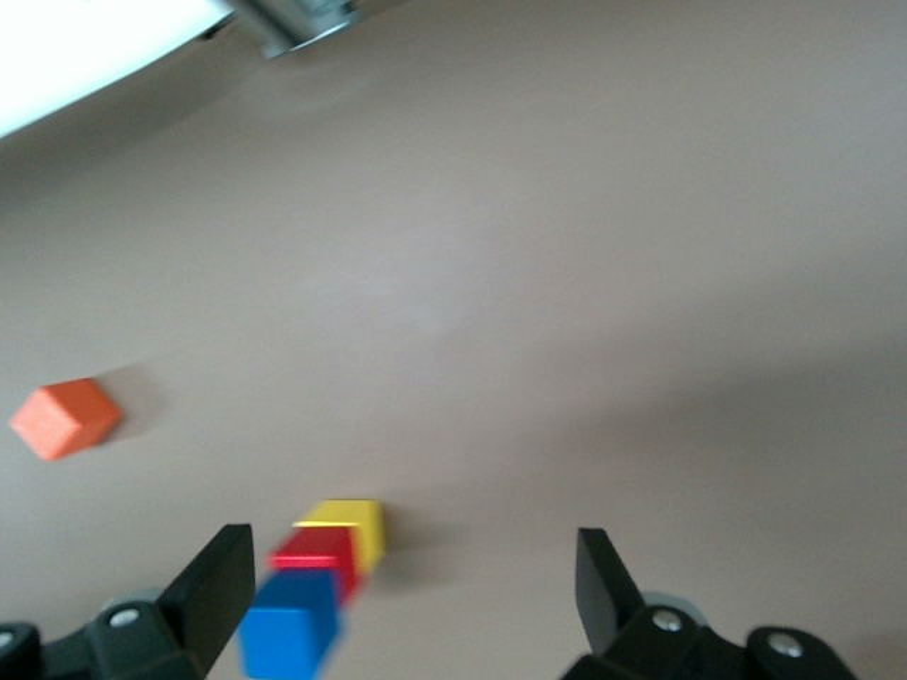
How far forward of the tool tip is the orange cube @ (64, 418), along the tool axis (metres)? 0.305 m
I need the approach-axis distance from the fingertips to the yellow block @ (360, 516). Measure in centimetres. 27.1 cm
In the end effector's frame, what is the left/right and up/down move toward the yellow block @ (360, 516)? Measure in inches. 2.6 in to the left; 4.5 in down
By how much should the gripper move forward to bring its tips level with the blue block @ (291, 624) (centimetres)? 16.1 cm
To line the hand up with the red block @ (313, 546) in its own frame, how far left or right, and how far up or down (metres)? 0.093 m to the left; 0.118 m down
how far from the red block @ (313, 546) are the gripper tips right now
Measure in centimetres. 27.3 cm
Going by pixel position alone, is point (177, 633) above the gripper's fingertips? no
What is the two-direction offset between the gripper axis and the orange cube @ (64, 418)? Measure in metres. 0.325 m to the left; 0.041 m down
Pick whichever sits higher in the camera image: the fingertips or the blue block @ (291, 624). the fingertips
